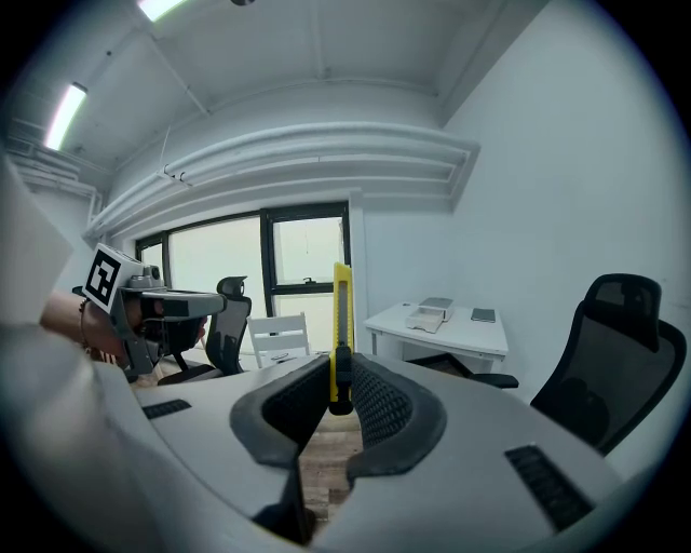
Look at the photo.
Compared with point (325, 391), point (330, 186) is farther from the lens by 1268 mm.
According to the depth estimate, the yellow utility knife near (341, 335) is 107 mm from the camera.
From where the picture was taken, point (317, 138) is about 979 mm away.
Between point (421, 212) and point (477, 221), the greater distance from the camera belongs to point (421, 212).
